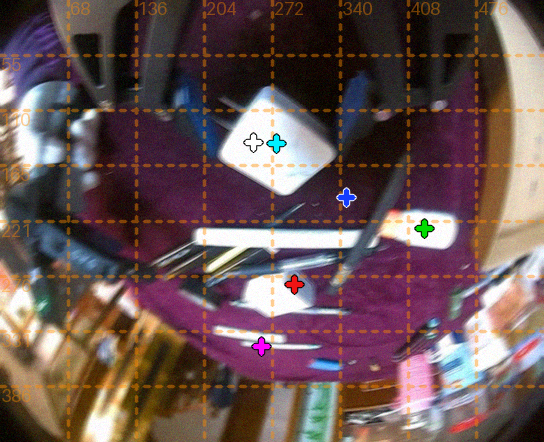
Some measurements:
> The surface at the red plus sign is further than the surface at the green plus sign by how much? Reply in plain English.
Estimated 6.5cm.
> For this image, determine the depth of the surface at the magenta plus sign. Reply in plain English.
Roughly 33.4cm from the viewpoint.
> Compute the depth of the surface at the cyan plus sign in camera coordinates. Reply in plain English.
It's 9.9cm away.
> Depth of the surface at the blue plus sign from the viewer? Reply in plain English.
Estimated at 14.5cm.
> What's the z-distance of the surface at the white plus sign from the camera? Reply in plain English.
Maybe 9.9cm.
